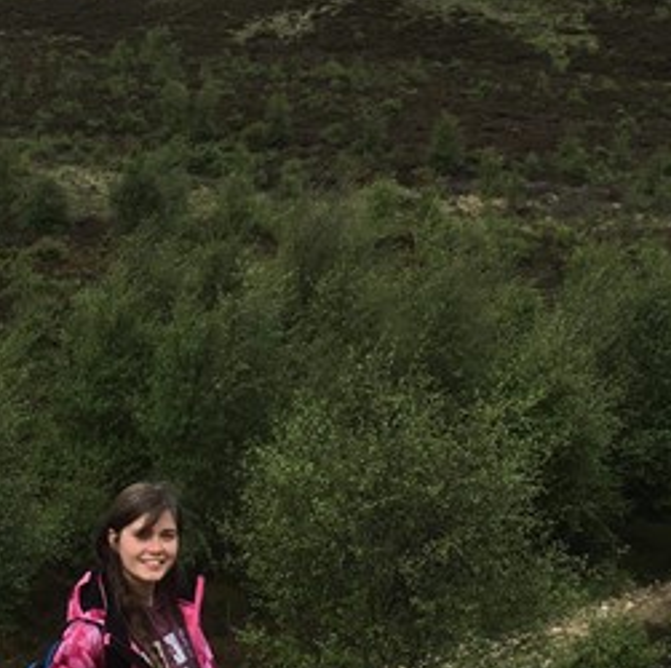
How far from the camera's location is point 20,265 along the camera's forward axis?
3784 cm

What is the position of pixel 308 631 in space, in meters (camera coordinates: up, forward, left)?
(-3.44, 14.53, 0.33)

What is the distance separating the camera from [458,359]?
26.4m

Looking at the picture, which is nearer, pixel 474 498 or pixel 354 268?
pixel 474 498

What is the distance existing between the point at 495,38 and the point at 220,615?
63942 millimetres

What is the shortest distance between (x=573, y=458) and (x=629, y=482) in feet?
17.6

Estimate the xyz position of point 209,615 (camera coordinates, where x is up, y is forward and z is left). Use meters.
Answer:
(-4.82, 21.28, 2.16)

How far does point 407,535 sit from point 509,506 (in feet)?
4.58

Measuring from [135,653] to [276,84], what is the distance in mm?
66447

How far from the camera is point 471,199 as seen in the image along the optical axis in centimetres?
5288

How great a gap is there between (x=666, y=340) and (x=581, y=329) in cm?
217

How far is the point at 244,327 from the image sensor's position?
76.1 feet

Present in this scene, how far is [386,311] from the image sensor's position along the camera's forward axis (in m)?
26.5

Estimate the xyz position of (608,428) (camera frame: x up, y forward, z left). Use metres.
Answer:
(-1.88, 25.66, -5.38)

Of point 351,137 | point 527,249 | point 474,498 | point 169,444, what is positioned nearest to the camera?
point 474,498

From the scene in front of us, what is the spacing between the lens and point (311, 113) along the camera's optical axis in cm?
6532

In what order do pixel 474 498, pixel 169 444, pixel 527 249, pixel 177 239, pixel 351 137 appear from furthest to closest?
1. pixel 351 137
2. pixel 527 249
3. pixel 177 239
4. pixel 169 444
5. pixel 474 498

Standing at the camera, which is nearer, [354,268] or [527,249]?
[354,268]

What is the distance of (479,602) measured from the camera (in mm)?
14000

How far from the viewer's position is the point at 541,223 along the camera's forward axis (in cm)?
4898

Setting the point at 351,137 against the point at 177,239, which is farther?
the point at 351,137

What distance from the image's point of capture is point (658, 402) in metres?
29.4

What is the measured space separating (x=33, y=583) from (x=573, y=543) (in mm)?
11727
